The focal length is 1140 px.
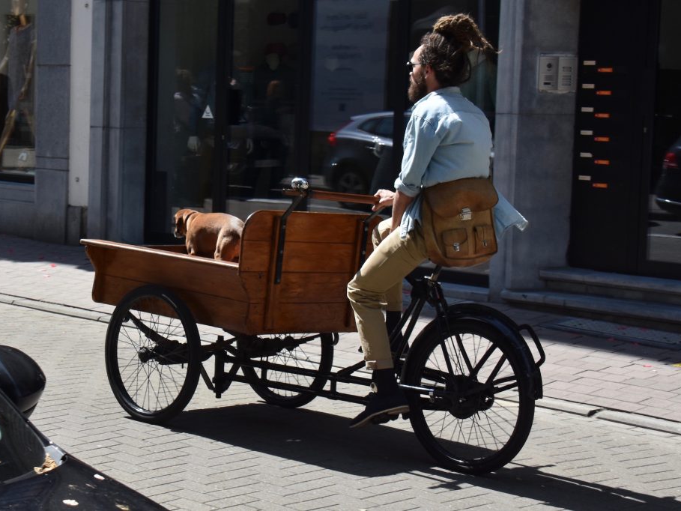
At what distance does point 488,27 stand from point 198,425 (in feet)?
18.8

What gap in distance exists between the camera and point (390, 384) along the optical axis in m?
5.58

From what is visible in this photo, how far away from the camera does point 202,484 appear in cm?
529

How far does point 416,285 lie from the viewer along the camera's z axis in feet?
18.8

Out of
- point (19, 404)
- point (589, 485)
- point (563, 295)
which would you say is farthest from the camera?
point (563, 295)

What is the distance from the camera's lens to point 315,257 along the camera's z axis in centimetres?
606

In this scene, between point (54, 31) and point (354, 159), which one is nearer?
point (354, 159)

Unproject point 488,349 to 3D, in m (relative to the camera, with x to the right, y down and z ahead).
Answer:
(0.70, 0.45, 5.42)

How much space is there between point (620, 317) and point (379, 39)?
387 centimetres

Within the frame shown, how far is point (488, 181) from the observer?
17.7ft

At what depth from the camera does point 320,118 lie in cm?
1207

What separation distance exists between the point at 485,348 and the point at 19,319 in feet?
17.7

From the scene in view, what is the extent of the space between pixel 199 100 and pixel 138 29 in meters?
1.13

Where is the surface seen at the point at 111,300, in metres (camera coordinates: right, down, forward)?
(-1.32, 0.26, 6.59)

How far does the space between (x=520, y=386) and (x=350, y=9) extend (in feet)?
23.8

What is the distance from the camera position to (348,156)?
38.7 ft

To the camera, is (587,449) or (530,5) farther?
(530,5)

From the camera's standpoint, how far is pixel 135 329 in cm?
644

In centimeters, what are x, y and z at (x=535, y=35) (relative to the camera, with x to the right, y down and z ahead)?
(173, -195, 1014)

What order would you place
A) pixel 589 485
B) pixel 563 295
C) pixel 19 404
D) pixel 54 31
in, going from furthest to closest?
1. pixel 54 31
2. pixel 563 295
3. pixel 589 485
4. pixel 19 404

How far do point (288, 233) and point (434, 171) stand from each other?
94 centimetres

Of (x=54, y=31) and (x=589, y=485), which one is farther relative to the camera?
(x=54, y=31)

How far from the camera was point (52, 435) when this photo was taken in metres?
6.00
